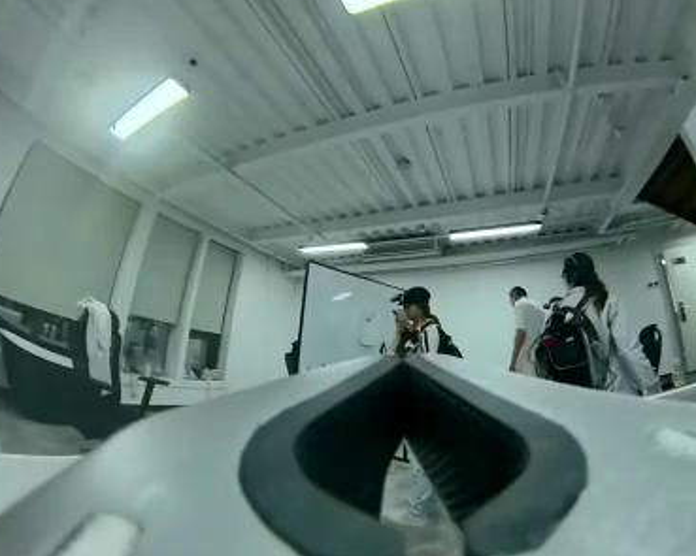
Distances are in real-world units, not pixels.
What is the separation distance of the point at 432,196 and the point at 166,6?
3.091 meters

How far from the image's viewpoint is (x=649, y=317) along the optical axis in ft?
9.385

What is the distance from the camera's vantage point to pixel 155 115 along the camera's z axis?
1.769 meters

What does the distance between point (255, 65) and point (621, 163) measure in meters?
3.670

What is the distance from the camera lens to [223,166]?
102.57 inches

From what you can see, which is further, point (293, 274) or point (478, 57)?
point (293, 274)

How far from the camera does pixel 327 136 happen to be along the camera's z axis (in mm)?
2113

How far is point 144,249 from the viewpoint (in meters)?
3.377

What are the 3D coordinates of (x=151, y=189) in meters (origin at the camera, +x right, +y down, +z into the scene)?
(-2.509, -0.986, 3.207)

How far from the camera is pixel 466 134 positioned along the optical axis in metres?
2.095

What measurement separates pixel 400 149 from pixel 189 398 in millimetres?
4163

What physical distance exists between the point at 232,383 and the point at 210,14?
4629 millimetres

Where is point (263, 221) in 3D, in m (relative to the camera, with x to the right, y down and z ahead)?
(-1.326, -0.837, 4.338)

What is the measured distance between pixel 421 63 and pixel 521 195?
206.1 cm

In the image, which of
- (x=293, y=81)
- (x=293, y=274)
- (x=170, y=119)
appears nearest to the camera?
(x=293, y=81)

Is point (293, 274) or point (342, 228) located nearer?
point (342, 228)

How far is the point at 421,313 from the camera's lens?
2040 mm

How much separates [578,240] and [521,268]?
0.965 m

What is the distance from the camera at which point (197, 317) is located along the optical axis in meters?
4.155

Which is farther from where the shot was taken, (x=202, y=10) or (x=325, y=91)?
(x=325, y=91)

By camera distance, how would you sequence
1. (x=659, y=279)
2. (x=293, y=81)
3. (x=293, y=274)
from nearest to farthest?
(x=293, y=81)
(x=659, y=279)
(x=293, y=274)

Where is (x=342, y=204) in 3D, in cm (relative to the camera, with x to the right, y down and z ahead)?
(-8.7, -93.3, 357.6)

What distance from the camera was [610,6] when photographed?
731 mm
